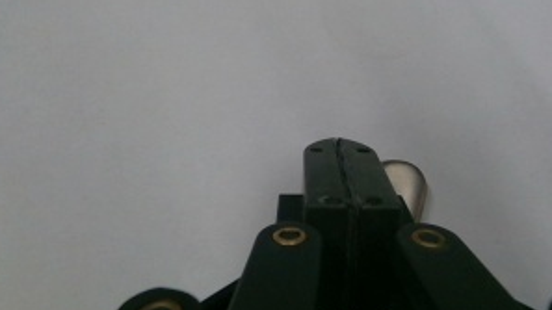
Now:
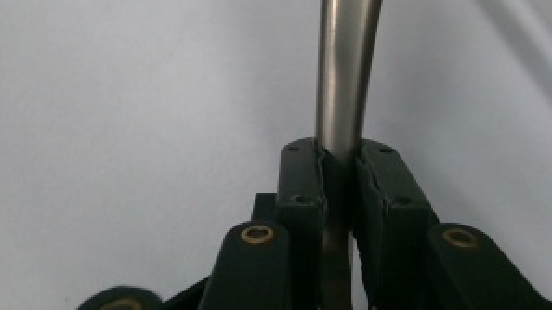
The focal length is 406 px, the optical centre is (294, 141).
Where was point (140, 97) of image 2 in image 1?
hidden
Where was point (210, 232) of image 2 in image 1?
out of view
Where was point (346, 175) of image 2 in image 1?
moved
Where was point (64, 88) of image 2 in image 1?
[223, 206]
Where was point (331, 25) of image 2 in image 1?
moved
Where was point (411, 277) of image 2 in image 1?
on the gripper
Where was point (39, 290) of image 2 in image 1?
out of view
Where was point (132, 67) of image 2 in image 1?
hidden
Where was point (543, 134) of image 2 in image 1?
out of view
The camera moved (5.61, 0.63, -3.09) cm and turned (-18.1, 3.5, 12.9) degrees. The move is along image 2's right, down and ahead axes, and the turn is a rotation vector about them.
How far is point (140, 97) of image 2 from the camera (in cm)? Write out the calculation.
Same point in image 1: hidden, so can't triangulate
Depth by eye: about 14.3 cm
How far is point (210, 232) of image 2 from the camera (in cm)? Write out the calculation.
Same point in image 1: out of view, so can't triangulate
Depth by eye: about 13.9 cm
